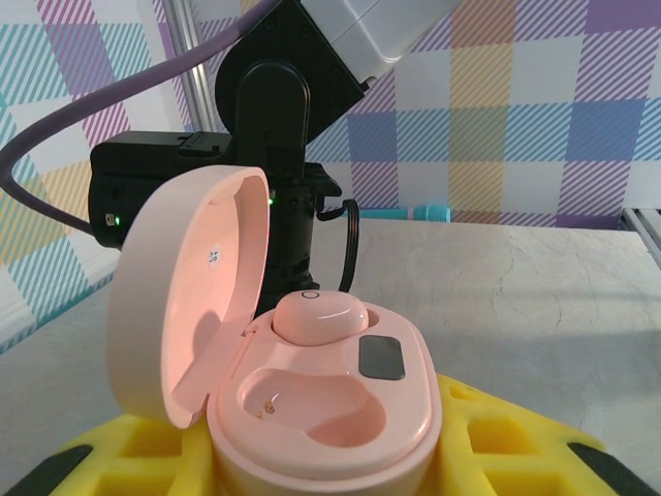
<question>What depth would a depth sensor at the camera report for the open pink case located at (341, 413)? Give it in centimetres. Return JSON.</question>
<answer>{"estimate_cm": 7}</answer>
<question>Is the distance from the camera to point (269, 299) greater than the distance to point (595, 135)? Return JSON.</question>
<answer>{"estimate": false}</answer>
<question>Which lies at the greater depth: point (83, 83) or point (380, 375)? Return JSON.</question>
<answer>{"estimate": "point (83, 83)"}</answer>
